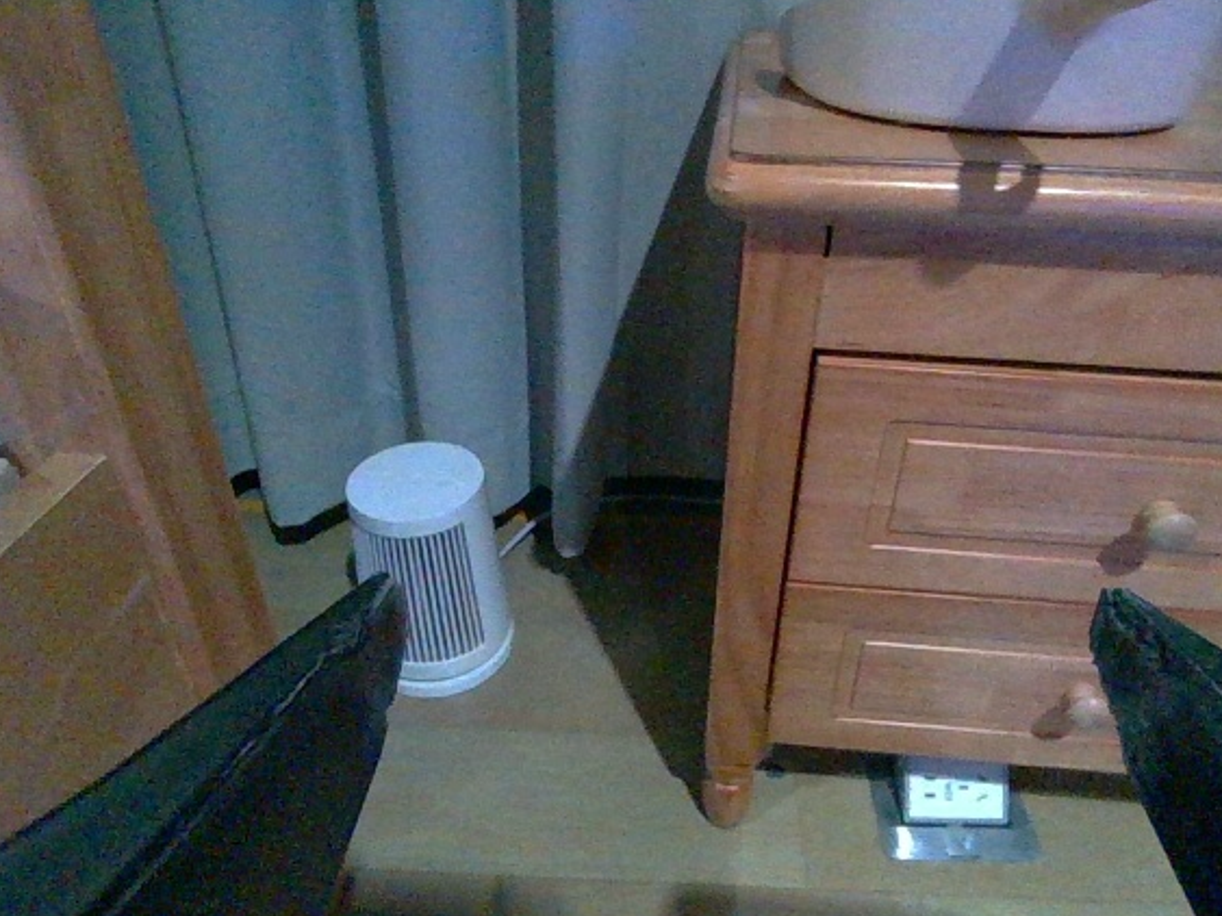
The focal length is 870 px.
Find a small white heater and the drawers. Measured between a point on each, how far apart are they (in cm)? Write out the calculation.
Small white heater: at (428, 567), depth ≈ 69.4 cm
Drawers: at (1062, 550), depth ≈ 44.9 cm
Gap in the image plane ≈ 40.1 cm
Depth gap = 69.4 − 44.9 = 24.5 cm
Total distance = √(gap in the image plane² + depth gap²) = √(40.1² + 24.5²) = 47.0 cm
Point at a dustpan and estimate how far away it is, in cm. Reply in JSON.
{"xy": [997, 51], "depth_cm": 38.1}
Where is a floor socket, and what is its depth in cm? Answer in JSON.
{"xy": [953, 799], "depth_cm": 62.6}
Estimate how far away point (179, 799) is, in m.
0.07
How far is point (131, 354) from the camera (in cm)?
37.0
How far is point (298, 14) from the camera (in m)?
0.65
